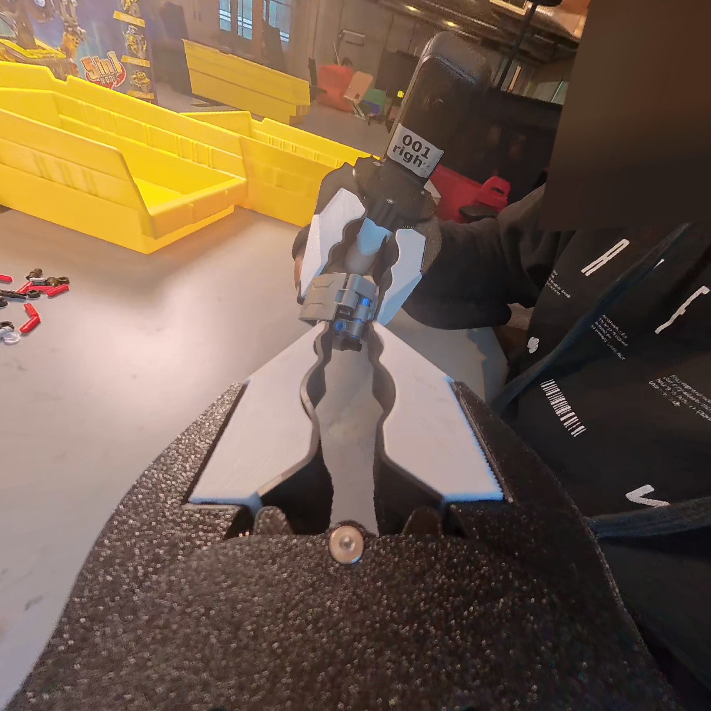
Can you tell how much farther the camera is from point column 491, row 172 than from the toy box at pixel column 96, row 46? 71.7 cm
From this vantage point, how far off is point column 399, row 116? 21.5 cm
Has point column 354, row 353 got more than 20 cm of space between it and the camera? yes
